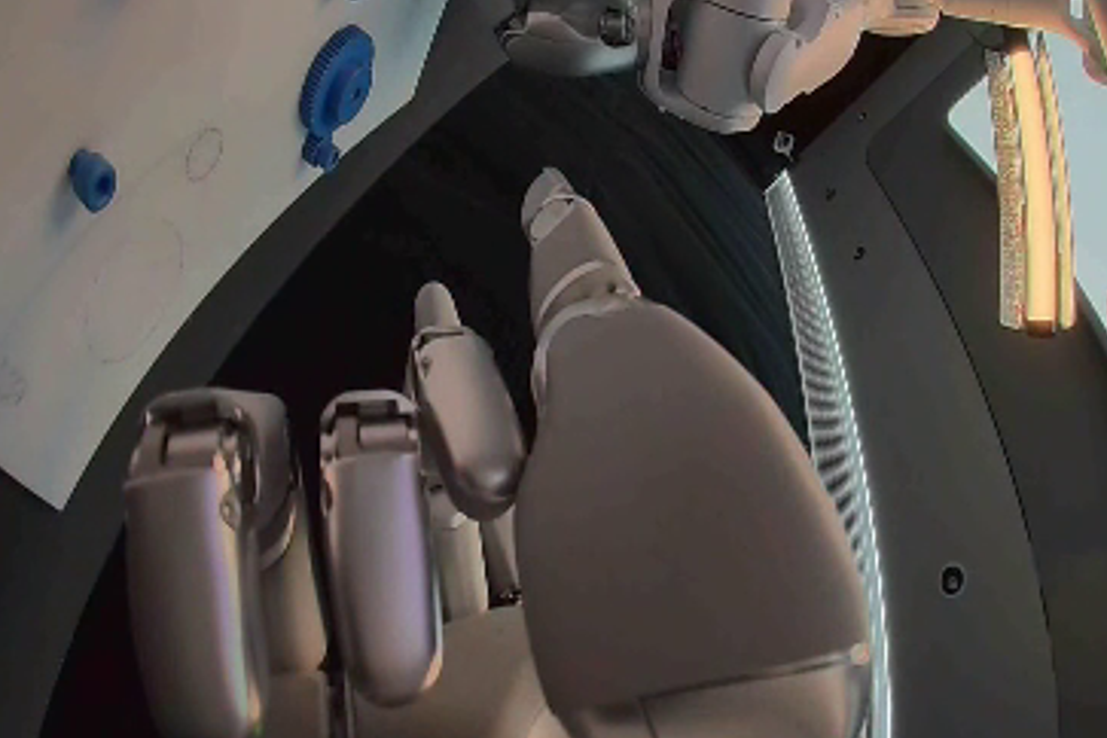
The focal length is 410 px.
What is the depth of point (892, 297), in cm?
152.3
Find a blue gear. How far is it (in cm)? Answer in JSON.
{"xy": [336, 86], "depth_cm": 20.8}
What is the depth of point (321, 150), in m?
0.237
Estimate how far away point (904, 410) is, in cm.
130.0
